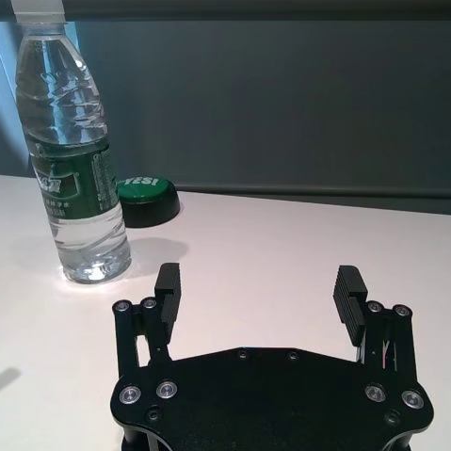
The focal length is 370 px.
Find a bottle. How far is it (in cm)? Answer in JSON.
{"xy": [60, 112], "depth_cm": 25.9}
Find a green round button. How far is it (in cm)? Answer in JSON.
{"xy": [138, 189], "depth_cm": 42.7}
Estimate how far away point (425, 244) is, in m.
0.394
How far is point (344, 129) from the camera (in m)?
0.947
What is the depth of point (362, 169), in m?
0.999
